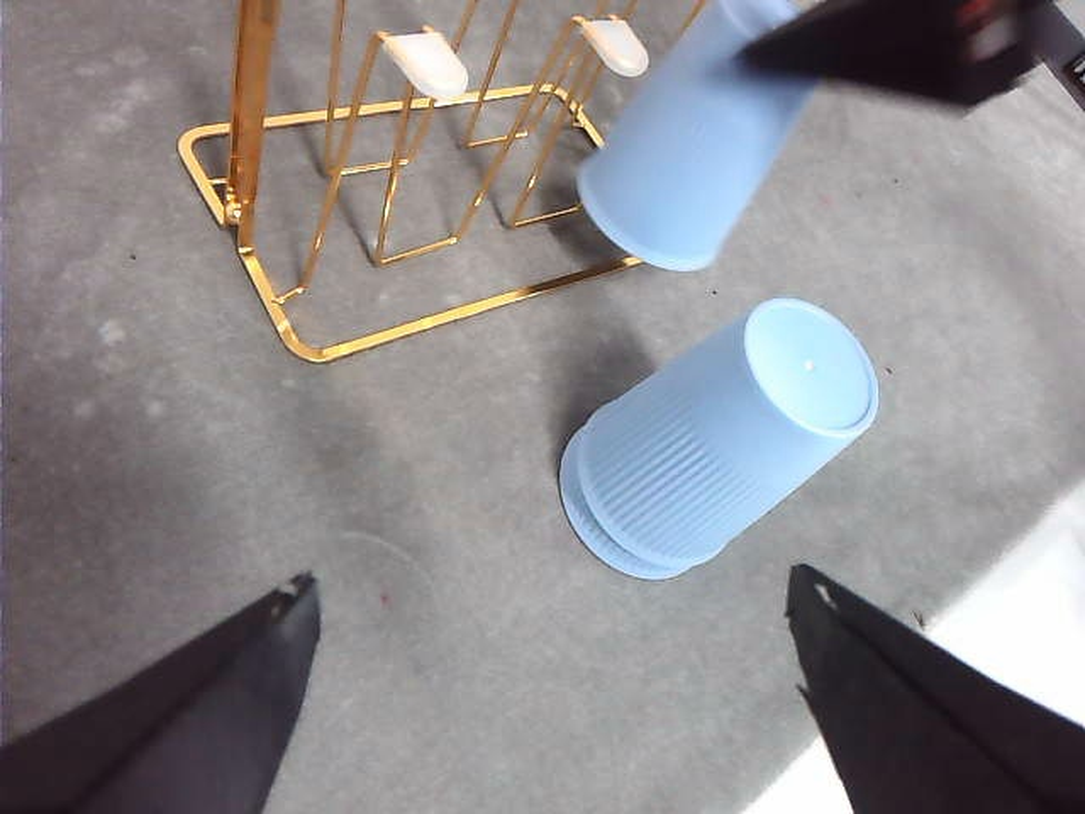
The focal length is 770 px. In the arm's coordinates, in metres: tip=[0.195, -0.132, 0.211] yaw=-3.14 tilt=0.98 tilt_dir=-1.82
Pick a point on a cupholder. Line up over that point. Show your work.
Cupholder: pixel (273, 289)
Spot straight below the gripper: (371, 767)
Gap right in the image ≈ -0.069 m
Gap up in the image ≈ 0.186 m
Image right, in the arm's axes = (cos(yaw), sin(yaw)) = (cos(-3.14), sin(-3.14)) = (-1.000, -0.002)
Image up, in the arm's axes = (-sin(yaw), cos(yaw)) = (0.002, -1.000)
Move = gap right · image right + gap up · image up = -0.069 · (-1.000, -0.002) + 0.186 · (0.002, -1.000) = (0.069, -0.186) m
Target = tip + move = (0.195, -0.132) + (0.069, -0.186) = (0.264, -0.318) m
Distance to move = √(0.069² + (-0.186)²) = 0.198 m
Already lined up (within 0.02 m)? 0.198 ≥ 0.02, so no
